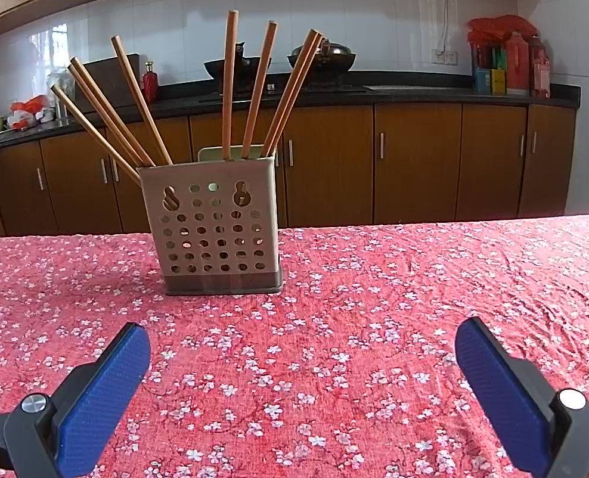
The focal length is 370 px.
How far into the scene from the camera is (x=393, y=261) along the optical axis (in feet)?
1.393

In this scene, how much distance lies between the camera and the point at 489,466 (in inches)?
6.74

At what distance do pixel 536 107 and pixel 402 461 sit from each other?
1.801m

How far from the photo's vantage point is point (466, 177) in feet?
5.040

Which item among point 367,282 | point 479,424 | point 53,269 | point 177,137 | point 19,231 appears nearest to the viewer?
point 479,424

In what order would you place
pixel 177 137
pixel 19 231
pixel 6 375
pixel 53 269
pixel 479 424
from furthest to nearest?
pixel 19 231
pixel 177 137
pixel 53 269
pixel 6 375
pixel 479 424

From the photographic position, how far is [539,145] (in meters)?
1.479

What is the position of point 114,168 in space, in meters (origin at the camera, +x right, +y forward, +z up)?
(-0.766, 1.415, 0.291)

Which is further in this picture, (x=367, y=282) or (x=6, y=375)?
(x=367, y=282)

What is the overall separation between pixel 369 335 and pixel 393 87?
1799 millimetres

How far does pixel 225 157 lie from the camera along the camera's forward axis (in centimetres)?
31.9

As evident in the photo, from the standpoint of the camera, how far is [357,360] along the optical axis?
279 millimetres

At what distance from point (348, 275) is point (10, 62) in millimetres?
2538

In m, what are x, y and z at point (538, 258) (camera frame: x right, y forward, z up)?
(0.315, 0.402, -0.029)

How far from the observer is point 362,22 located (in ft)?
5.670

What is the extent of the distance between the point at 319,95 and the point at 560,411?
1.442 meters

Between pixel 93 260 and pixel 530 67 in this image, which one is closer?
pixel 93 260

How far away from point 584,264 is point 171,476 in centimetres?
50.9

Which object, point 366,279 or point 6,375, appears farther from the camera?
point 366,279

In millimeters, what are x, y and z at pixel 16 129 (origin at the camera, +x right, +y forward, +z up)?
(-1583, 1582, 591)

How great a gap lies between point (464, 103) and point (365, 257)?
4.281ft

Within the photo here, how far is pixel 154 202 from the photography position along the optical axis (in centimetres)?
33.3

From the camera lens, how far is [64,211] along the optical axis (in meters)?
1.478
